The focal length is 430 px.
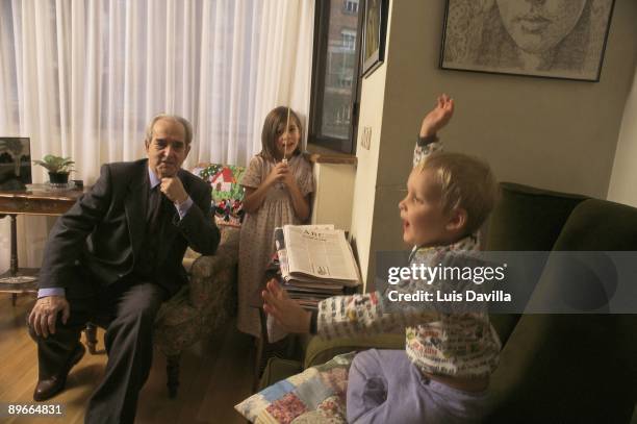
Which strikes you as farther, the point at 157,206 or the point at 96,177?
the point at 96,177

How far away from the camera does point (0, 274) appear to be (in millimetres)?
2758

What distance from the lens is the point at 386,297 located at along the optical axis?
32.2 inches

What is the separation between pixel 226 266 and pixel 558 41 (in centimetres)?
156

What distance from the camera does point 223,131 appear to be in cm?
273

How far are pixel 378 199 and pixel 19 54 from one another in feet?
8.35

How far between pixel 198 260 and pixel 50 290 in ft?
1.82

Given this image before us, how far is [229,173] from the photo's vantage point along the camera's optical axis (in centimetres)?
256

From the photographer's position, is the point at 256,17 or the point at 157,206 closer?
the point at 157,206

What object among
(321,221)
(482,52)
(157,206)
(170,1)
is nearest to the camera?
(482,52)

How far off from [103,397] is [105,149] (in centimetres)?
172

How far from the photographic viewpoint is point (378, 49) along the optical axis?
4.53ft

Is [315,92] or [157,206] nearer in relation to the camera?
[157,206]

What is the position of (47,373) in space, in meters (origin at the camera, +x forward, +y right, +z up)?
(1.76, -1.11, -0.66)

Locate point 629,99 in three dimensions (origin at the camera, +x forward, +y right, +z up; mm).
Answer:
(1290, 933, 337)

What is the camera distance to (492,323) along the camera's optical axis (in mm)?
1137

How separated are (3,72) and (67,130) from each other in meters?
0.50

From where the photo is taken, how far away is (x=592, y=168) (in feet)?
4.41

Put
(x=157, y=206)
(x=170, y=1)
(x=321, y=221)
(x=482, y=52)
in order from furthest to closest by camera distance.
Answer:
(x=170, y=1) > (x=321, y=221) > (x=157, y=206) > (x=482, y=52)

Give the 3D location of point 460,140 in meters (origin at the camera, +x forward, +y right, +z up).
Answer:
(1.34, 0.44, 0.22)

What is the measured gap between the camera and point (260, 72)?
2615 millimetres

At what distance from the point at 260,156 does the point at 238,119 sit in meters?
0.56

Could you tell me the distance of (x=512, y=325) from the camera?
1.10m
